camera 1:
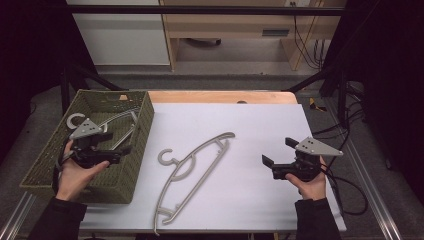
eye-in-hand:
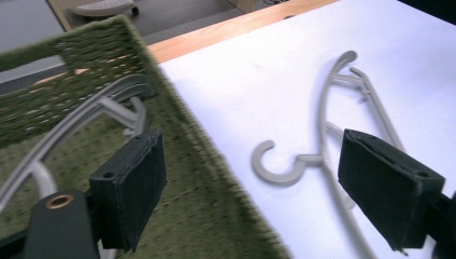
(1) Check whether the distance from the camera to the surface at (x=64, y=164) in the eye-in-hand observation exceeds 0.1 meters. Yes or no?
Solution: Yes.
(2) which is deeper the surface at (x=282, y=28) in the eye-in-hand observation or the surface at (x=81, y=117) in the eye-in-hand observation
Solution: The surface at (x=282, y=28) in the eye-in-hand observation.
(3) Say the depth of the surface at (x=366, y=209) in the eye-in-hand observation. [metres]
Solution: 0.081 meters.
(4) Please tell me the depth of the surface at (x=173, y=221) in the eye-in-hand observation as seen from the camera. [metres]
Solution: 0.241 meters.
